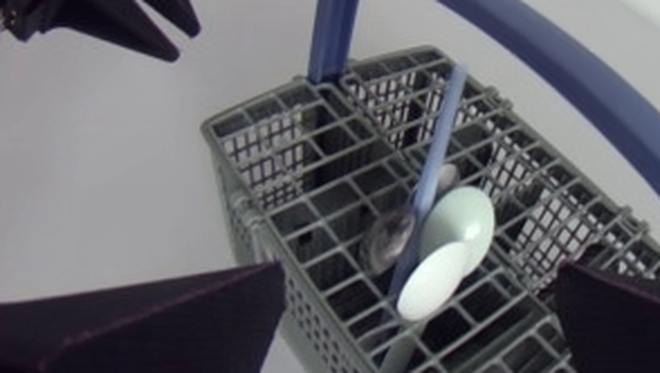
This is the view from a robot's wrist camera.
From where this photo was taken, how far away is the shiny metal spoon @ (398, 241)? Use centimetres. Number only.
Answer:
18.2
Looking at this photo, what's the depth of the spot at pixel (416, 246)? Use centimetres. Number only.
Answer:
17.8
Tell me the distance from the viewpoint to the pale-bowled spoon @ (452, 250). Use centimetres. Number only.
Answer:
16.5
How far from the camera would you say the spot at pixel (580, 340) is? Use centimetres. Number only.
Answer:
9.6
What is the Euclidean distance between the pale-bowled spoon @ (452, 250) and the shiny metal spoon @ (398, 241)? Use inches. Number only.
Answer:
0.9
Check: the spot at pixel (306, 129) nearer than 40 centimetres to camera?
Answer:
Yes.
